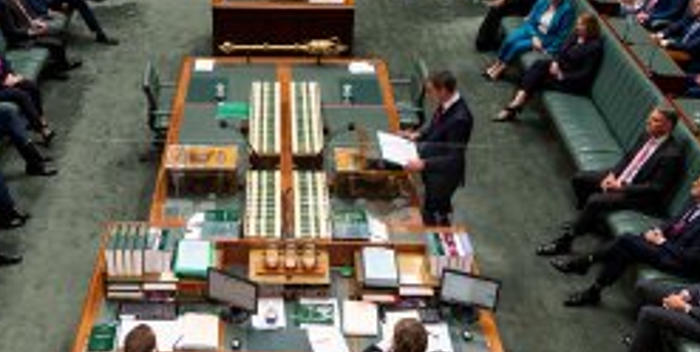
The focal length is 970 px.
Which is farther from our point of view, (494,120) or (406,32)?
(406,32)

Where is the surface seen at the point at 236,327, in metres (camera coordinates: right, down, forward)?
(-0.63, 0.84, 5.40)

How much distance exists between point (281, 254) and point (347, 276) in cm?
42

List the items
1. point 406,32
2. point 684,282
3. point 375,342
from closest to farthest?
point 375,342
point 684,282
point 406,32

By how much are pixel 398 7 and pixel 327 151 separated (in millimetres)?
5083

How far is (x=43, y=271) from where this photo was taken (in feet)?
22.3

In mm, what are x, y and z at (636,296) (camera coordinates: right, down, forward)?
(1897, 795, 6716)

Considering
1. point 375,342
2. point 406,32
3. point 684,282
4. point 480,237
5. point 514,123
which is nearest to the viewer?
point 375,342

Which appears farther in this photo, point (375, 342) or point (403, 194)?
point (403, 194)

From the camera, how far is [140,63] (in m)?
10.2

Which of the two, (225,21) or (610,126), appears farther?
(225,21)

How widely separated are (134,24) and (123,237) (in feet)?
19.7

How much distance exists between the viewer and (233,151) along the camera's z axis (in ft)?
22.5

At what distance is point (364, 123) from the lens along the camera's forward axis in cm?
780

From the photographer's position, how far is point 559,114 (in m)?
8.54

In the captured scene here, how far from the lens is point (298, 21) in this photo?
33.9ft

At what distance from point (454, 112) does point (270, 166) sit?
1396 millimetres

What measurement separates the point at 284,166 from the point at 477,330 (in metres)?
2.10

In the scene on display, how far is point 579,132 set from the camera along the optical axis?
8228mm

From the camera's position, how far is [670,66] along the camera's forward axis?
26.4 ft

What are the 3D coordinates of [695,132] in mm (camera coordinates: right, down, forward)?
(2419, -318, 7040)

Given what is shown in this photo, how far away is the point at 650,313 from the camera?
19.1 ft

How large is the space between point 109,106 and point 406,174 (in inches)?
146
